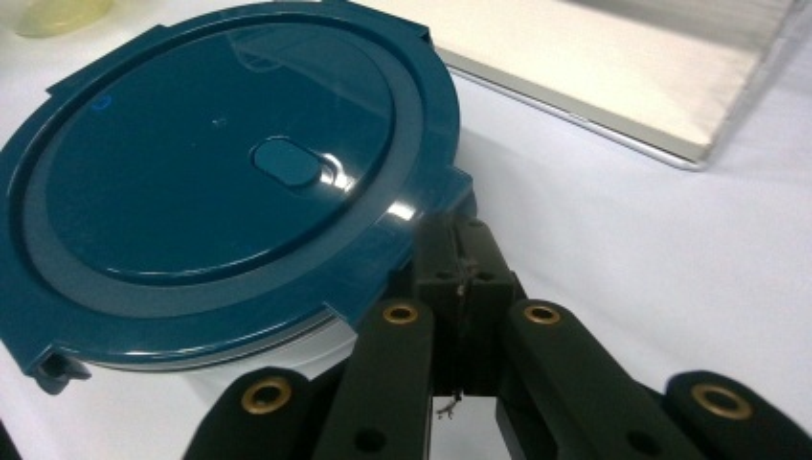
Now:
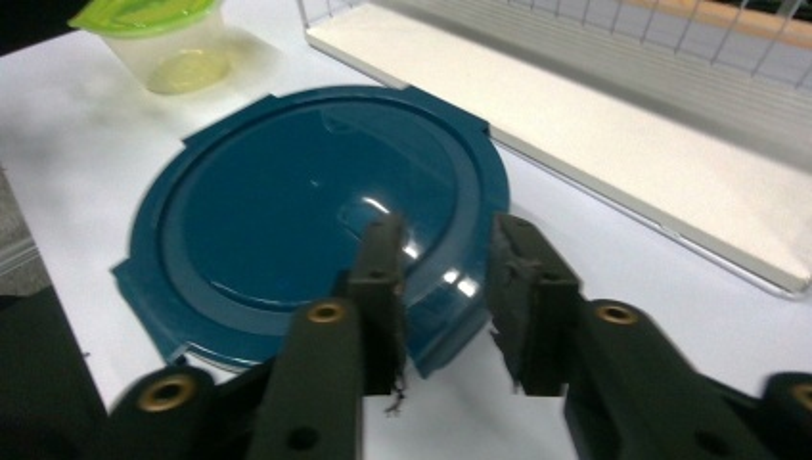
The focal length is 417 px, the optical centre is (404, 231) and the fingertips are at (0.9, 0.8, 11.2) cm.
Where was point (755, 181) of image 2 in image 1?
[659, 55]
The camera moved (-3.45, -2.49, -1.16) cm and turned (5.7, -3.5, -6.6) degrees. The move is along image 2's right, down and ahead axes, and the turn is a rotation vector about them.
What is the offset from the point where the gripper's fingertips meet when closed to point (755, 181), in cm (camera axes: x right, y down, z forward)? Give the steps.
Match in image 1: (659, 55)
Lens distortion: small
Without the rotation = (659, 55) rotated by (-5.7, 3.5, 6.6) degrees = (703, 128)
Disparity in y = 128 - 181 = -53 px
Pixels from centre = 128 - 231 = -103 px
Depth = (focal length * move down - pixels from centre * move ahead) / disparity = (417 * (-2.49) - (-103) * (-1.16)) / (-53) = (-1038.33 - 119.48) / (-53) = -1157.81 / (-53) = 21.8 cm
Right of the camera ~ 18.6 cm
Down from the camera ~ -2.7 cm
From the fingertips = (right, down, depth) - fingertips = (18.6, -2.7, 21.8) - (0.9, 0.8, 11.2) = (17.7, -3.5, 10.6) cm
Between the fingers? no
